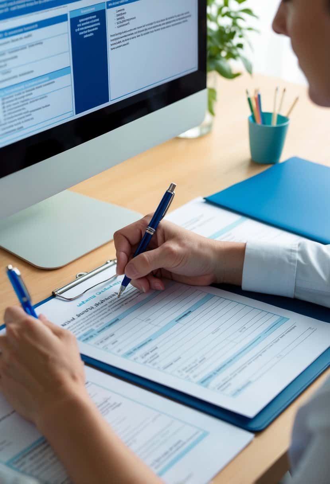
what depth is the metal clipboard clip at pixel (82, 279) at About 948 millimetres.
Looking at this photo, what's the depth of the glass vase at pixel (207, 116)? About 1324 millimetres.
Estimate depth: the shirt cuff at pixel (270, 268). About 933 millimetres.
